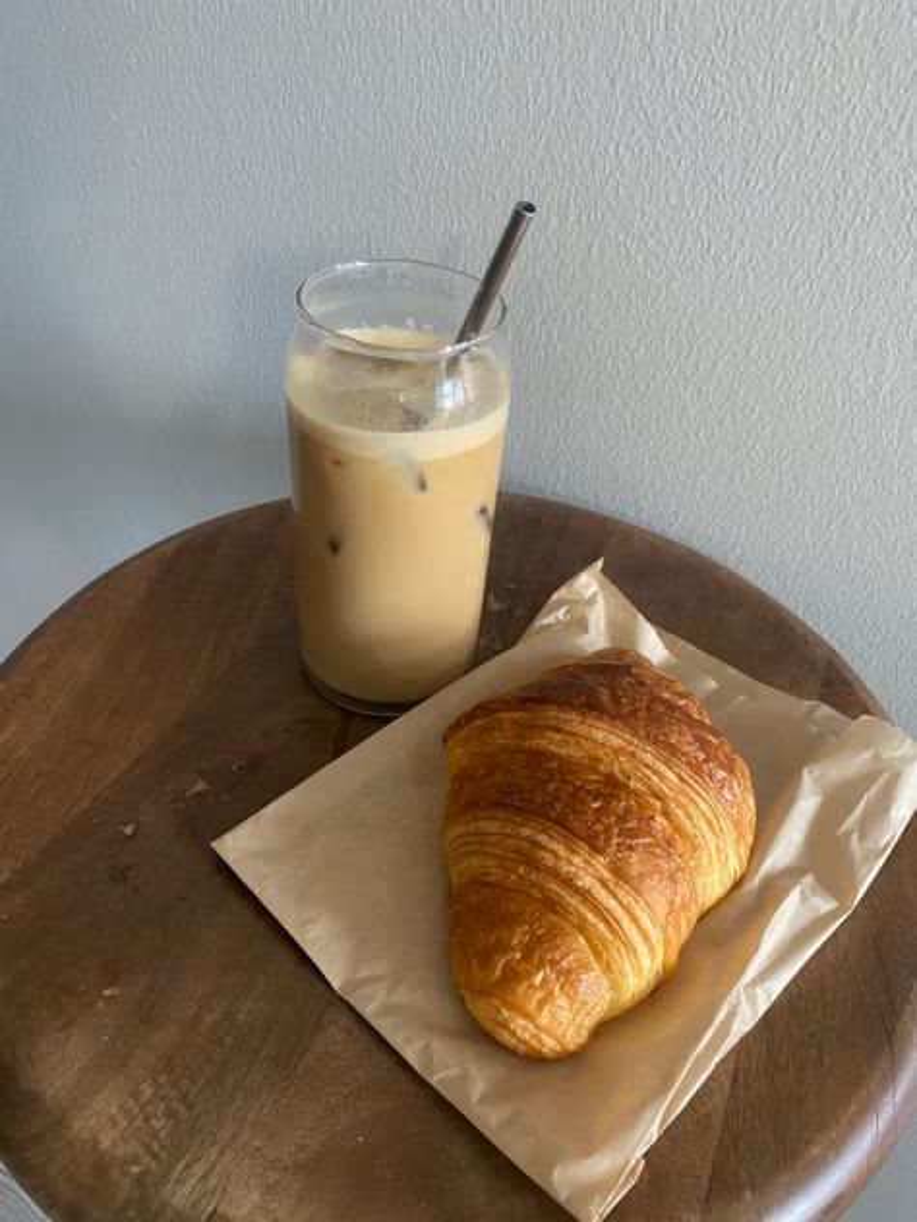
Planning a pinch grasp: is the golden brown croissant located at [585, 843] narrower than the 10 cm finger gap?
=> yes
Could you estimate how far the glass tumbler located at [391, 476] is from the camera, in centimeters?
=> approximately 53 cm
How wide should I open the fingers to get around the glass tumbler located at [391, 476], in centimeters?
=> approximately 7 cm
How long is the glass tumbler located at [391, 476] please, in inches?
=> approximately 6 in
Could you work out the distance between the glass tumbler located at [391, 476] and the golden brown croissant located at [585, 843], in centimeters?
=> approximately 13 cm
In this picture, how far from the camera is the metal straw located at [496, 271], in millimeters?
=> approximately 515 mm
